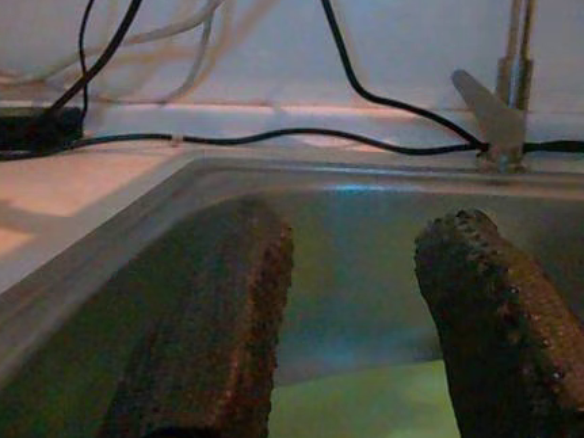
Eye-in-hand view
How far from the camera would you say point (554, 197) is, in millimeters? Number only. 402
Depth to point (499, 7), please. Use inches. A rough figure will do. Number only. 17
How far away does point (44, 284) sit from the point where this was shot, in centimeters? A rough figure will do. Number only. 27
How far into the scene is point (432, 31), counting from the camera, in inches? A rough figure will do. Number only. 18
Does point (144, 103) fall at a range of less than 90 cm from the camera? Yes
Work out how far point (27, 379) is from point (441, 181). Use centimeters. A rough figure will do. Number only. 32
